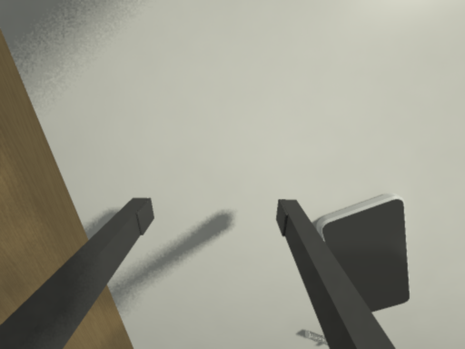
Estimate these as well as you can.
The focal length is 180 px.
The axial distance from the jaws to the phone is 28 mm.
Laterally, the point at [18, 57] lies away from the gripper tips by 117 mm to the left.
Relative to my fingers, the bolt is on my right.
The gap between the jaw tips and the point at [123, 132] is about 84 mm.
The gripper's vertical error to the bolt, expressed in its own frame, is 202 mm down.
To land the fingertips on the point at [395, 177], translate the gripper 146 mm to the right, 7 mm up and 36 mm forward.
